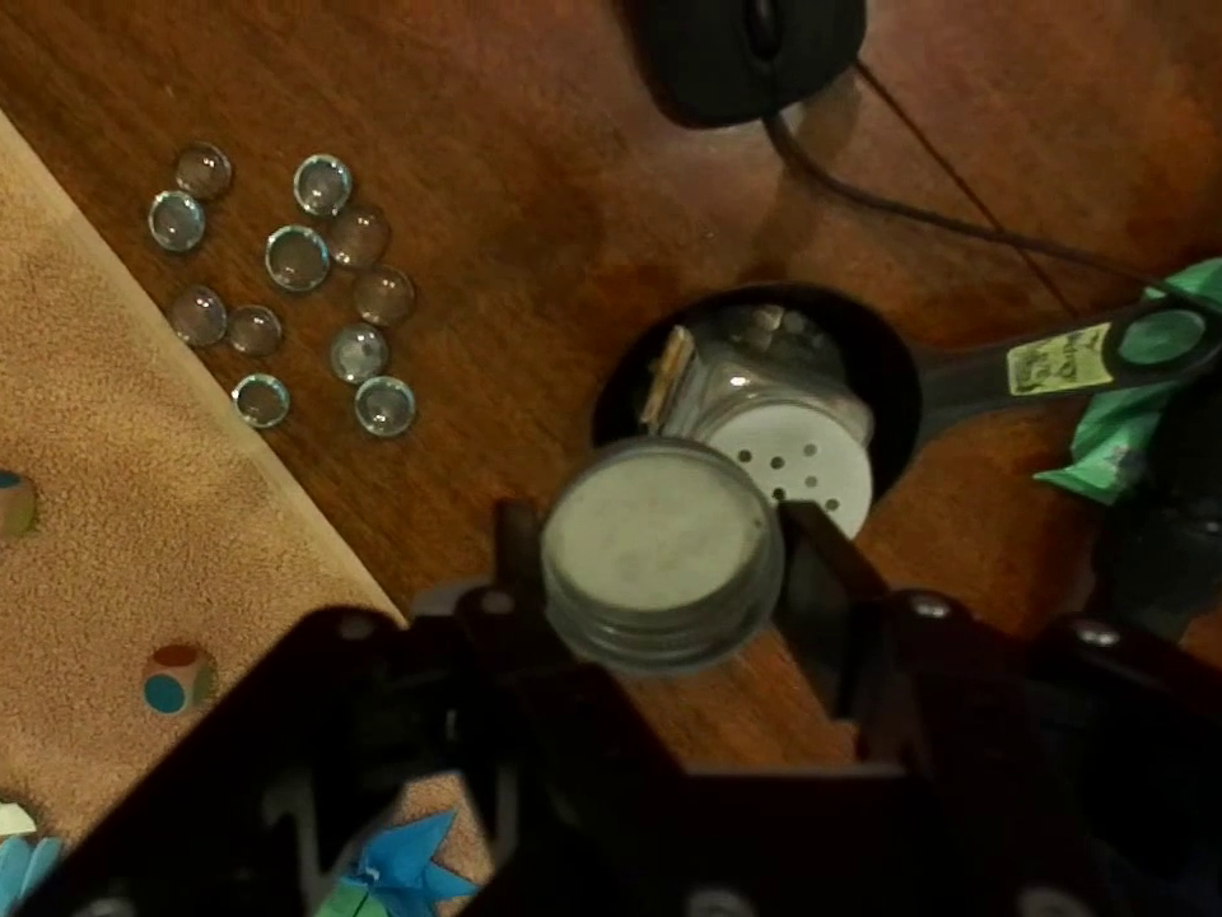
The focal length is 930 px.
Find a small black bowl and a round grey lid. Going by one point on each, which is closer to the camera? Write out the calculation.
Small black bowl: pixel (623, 412), depth ~ 28.5 cm
Round grey lid: pixel (653, 561), depth ~ 16.7 cm
Compare the depths: 16.7 < 28.5
Answer: round grey lid
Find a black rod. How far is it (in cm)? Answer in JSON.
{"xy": [1218, 471], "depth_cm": 25.5}
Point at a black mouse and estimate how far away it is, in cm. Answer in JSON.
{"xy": [755, 56], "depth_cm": 25.8}
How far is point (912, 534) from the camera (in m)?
0.315
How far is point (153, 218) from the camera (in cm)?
30.6
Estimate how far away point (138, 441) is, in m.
0.331
